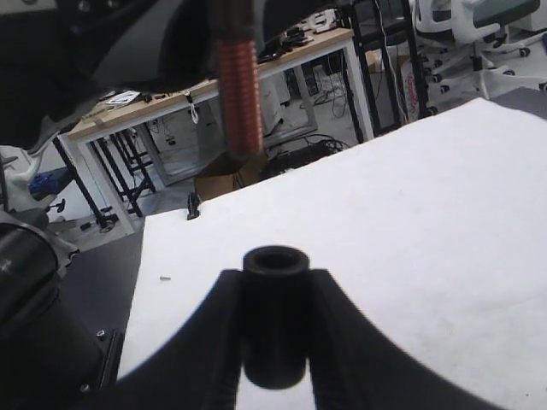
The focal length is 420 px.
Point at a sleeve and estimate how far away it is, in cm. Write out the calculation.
Location: (275, 319)
Endpoints: (276, 245), (276, 389)
Apparent span = 389 - 245 = 144 px
True span ≈ 3.6 cm
Distance = focal length × true span / apparent span = 420 × 3.6 / 144 = 10.5 cm
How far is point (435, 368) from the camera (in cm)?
31.6
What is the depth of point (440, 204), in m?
0.49
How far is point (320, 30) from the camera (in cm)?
173.0
